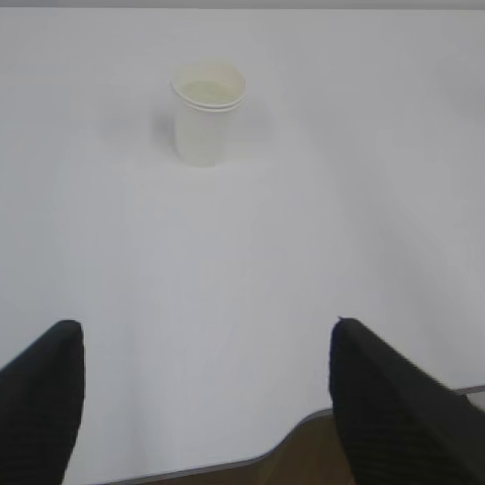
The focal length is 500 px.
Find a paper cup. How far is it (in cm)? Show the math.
Location: (206, 88)
Edge pixels: (208, 63), (208, 166)
Span in pixels = 166 - 63 = 103 px
Actual span ≈ 9.8 cm
Depth = focal length * actual span / span in pixels = 500 * 9.8 / 103 = 47.6 cm
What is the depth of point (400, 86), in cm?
62.2
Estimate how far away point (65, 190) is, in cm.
46.9
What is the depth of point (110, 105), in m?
0.554
